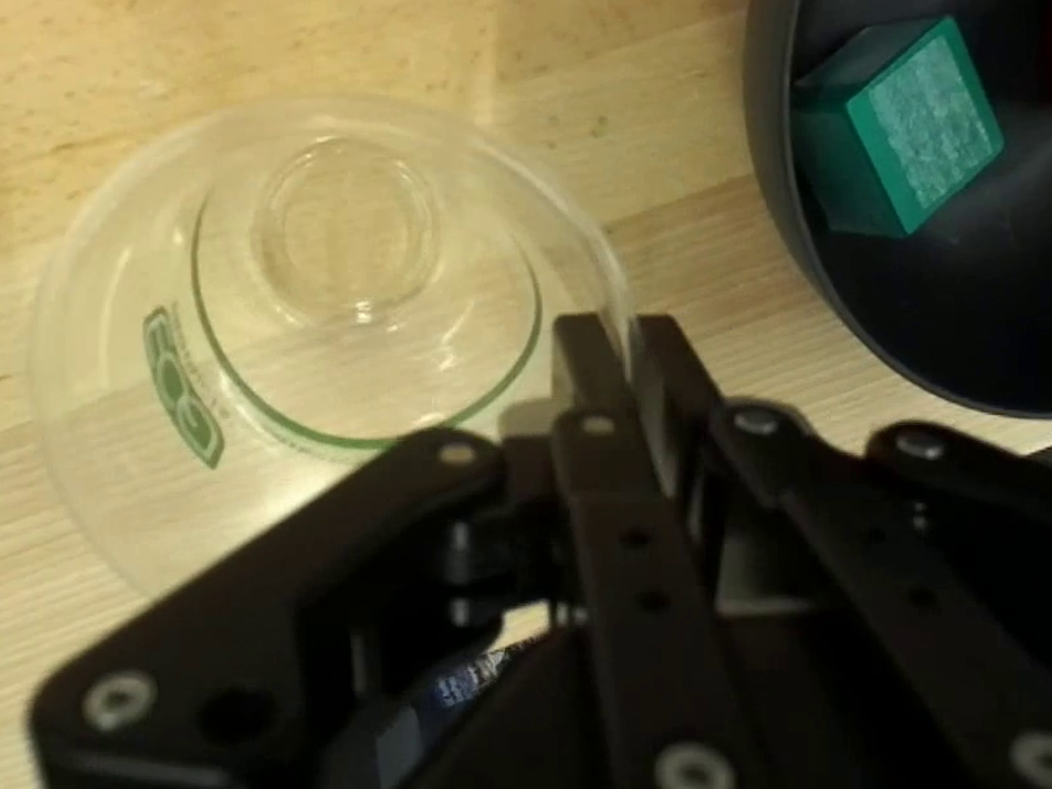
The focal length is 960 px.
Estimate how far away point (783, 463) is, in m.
0.117
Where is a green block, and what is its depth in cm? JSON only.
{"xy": [895, 121], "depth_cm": 23.0}
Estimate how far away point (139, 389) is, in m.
0.256
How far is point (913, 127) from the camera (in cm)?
23.3
